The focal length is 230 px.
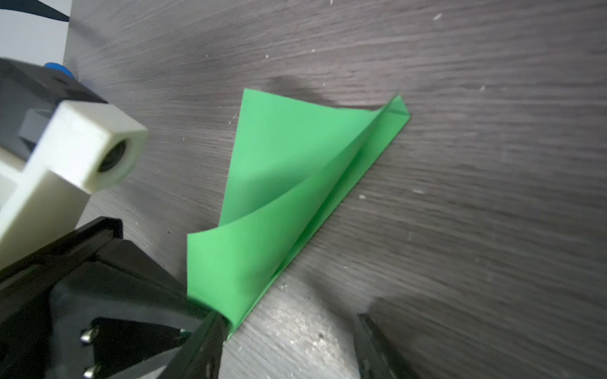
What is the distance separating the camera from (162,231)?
18.8cm

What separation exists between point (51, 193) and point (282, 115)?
112 millimetres

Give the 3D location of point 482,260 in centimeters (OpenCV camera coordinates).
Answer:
(5.9, 2.2, 8.2)

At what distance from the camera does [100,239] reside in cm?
13.0

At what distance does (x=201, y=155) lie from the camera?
16.8 cm

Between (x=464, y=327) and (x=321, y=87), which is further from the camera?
(x=321, y=87)

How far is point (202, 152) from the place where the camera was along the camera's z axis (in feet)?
0.552

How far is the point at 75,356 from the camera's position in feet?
0.338

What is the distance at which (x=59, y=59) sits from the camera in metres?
0.497

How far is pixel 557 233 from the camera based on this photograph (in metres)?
0.074

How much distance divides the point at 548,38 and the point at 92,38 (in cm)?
52.2

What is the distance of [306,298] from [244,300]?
33mm

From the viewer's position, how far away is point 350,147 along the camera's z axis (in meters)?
0.097

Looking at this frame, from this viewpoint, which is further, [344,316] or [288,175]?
[288,175]

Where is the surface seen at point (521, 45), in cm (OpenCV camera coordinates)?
(7.1, -4.4, 8.2)

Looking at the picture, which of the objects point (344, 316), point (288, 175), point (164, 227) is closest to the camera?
point (344, 316)

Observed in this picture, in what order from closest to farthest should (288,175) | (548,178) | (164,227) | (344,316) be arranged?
(548,178) < (344,316) < (288,175) < (164,227)

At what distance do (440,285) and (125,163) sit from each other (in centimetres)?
14.8

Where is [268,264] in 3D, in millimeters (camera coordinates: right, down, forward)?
(-17, 33, 107)

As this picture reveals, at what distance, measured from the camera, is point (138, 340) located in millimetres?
129

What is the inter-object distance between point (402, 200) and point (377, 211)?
1.1cm

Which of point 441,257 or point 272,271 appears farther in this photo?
point 272,271

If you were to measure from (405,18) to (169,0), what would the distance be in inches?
9.15
